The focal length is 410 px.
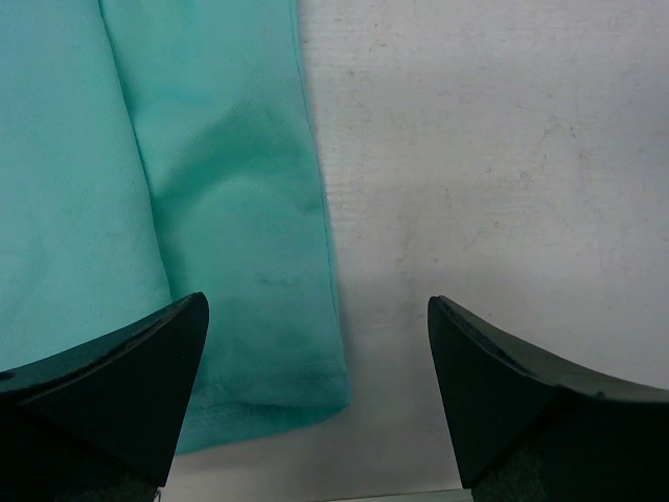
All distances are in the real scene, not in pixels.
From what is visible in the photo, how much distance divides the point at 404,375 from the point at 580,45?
0.589ft

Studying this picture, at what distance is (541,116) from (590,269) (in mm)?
77

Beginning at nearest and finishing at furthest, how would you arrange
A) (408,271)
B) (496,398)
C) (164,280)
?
1. (496,398)
2. (164,280)
3. (408,271)

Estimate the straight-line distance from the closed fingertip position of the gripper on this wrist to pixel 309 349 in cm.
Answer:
3.9

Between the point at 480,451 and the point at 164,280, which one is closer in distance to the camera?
the point at 480,451

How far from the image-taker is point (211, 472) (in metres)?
0.183

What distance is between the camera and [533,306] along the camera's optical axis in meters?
0.194

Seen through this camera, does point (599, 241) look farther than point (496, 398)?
Yes

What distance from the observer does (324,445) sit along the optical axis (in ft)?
0.612

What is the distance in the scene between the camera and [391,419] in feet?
0.619

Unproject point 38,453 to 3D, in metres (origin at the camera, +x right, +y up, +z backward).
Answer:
(-0.047, -0.032, -0.065)

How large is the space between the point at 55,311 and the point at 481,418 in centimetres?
16.4

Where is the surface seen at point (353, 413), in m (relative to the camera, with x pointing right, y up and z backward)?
(0.010, -0.072, -0.187)

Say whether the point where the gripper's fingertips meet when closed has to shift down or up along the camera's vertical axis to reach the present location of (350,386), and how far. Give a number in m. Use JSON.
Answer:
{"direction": "down", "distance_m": 0.043}

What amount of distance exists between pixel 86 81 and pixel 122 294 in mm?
90

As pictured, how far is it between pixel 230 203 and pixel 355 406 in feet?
0.353

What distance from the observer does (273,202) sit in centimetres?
18.2

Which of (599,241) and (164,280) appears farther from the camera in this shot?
(599,241)

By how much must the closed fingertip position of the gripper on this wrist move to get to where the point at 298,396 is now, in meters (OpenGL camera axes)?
(-0.010, -0.045, -0.030)

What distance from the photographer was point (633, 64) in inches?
7.79

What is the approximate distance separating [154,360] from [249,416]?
0.286 feet

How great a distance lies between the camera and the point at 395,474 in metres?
0.188

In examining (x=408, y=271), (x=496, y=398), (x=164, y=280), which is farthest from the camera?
(x=408, y=271)

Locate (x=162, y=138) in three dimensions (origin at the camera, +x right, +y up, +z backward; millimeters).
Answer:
(-72, 50, -174)

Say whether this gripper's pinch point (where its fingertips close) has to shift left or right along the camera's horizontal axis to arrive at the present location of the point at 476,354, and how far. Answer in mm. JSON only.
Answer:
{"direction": "right", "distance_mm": 40}

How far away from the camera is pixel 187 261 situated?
179mm

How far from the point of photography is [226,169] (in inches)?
6.99
